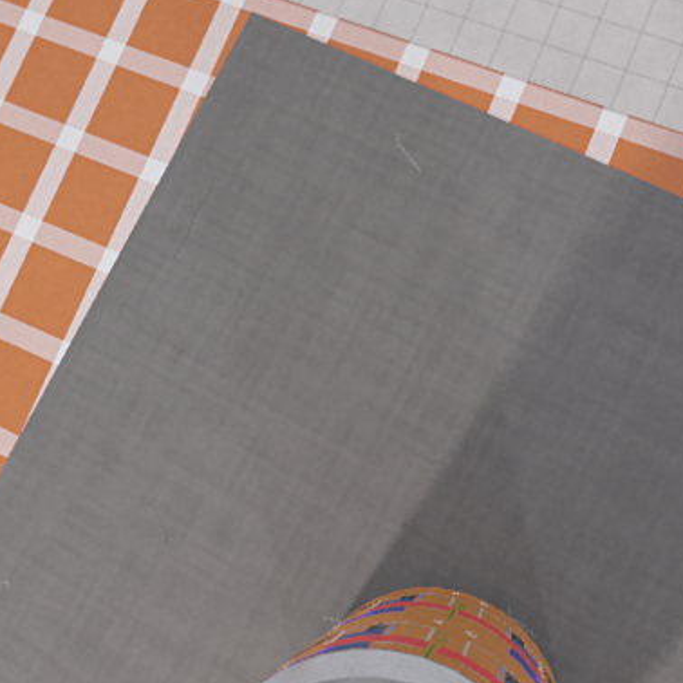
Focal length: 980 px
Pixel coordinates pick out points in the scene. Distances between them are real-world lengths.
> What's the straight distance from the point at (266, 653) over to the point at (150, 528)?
0.052 m
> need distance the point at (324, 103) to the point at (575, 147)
0.082 m
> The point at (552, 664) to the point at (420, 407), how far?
0.081 m
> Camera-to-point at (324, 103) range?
0.316 m
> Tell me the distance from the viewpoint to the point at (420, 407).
0.298 m
